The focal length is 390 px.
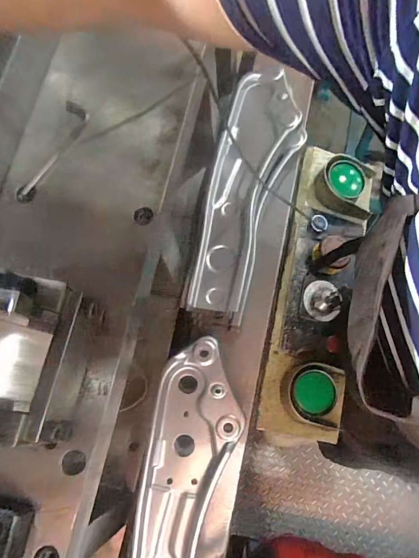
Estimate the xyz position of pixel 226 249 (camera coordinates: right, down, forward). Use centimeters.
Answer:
(2.9, -3.9, 58.7)

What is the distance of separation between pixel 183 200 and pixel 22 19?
1.204 ft

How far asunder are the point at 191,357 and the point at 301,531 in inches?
37.46

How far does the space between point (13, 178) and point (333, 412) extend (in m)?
0.508

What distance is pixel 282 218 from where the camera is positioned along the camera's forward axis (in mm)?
652

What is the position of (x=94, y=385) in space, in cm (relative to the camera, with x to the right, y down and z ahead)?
(-10.2, 10.0, 35.7)

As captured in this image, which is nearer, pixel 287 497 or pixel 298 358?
pixel 298 358

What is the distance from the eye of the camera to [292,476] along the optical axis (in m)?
1.182

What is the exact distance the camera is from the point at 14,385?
298 mm

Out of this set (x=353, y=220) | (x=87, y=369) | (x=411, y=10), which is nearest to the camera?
(x=411, y=10)

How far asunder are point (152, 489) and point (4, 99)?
1.478 feet

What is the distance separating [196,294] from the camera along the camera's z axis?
1.833 ft

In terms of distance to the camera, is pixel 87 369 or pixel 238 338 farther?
pixel 238 338

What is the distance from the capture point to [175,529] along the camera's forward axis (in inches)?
17.27

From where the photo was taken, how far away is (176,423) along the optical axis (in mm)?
482

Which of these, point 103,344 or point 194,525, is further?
point 194,525

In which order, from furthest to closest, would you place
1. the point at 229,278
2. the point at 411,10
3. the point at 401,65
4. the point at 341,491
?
the point at 341,491 > the point at 229,278 > the point at 401,65 > the point at 411,10

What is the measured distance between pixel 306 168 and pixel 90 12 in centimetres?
47.9

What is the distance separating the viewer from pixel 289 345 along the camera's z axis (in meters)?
0.593

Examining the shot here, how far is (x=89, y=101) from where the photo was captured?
458 millimetres

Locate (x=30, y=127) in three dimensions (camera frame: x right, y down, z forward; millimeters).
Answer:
(-182, -152, 458)

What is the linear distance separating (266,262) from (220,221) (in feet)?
0.329

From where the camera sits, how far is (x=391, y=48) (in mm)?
223
